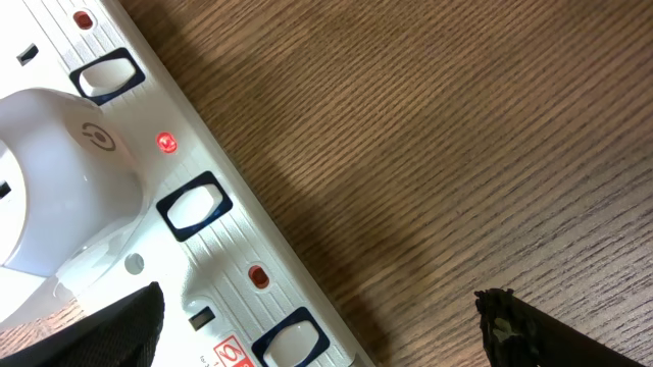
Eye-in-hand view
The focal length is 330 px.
### left or right of the gripper, the small red light at (166, 142)? Tell me briefly.
Left.

### From the wrist camera's point of view, how high or low is the small red light at (166, 142) relative to the gripper's aim? I need it in m. Tell me briefly.
Just 0.04 metres up.

